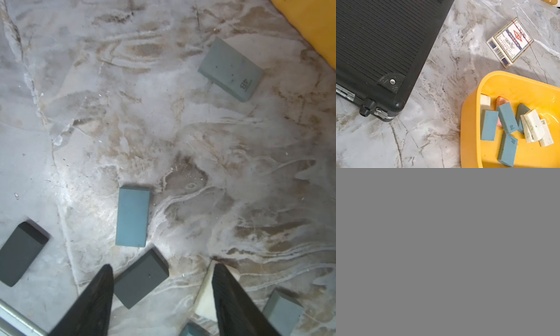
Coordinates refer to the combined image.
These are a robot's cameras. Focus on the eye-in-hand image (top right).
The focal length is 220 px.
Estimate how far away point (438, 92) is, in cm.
33.6
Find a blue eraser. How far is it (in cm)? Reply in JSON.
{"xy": [507, 115], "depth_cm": 34.6}
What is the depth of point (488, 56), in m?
0.397
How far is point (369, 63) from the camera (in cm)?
24.2
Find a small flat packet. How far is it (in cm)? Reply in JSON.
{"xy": [509, 41], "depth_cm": 40.4}
